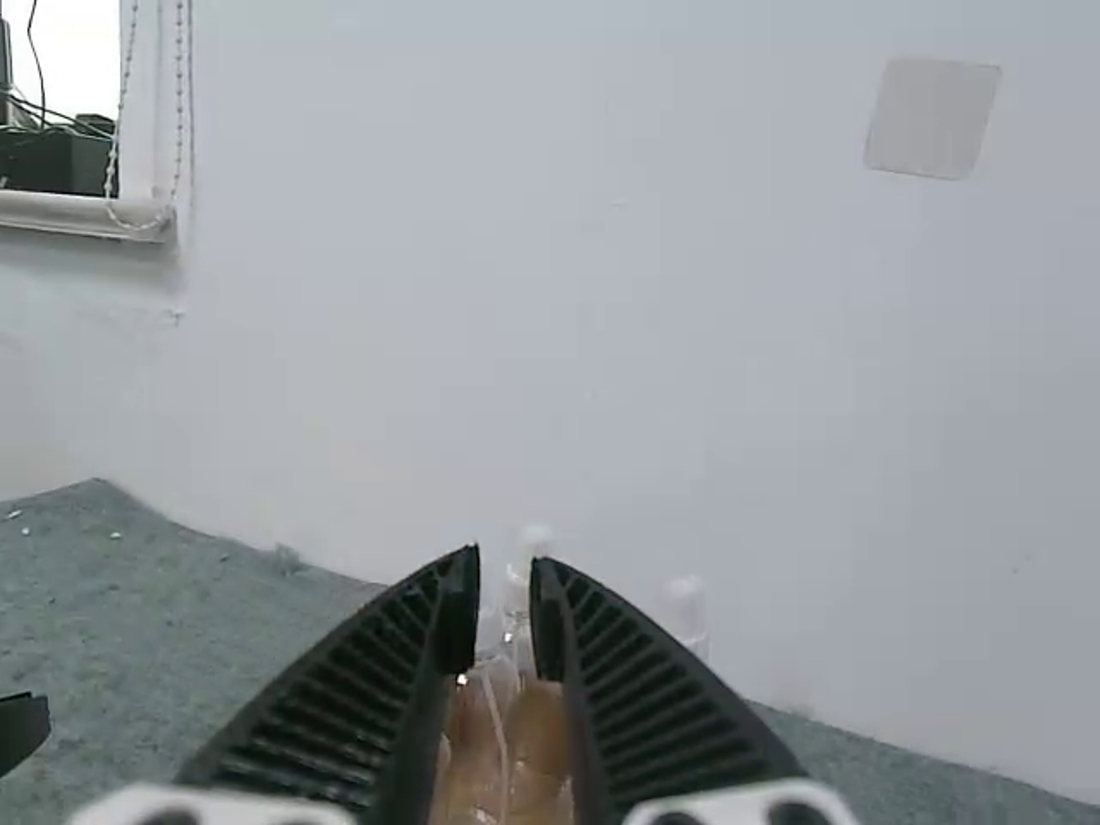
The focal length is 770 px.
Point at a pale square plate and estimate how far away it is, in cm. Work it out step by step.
Location: (930, 119)
Edges: (875, 107), (986, 127)
Apparent span = sqrt((986 - 875)^2 + (127 - 107)^2) = 113 px
Actual span ≈ 7.0 cm
Depth = focal length * actual span / apparent span = 770 * 7.0 / 113 = 47.7 cm
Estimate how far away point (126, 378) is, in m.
0.85
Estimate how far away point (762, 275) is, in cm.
56.2
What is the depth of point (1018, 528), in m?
0.53
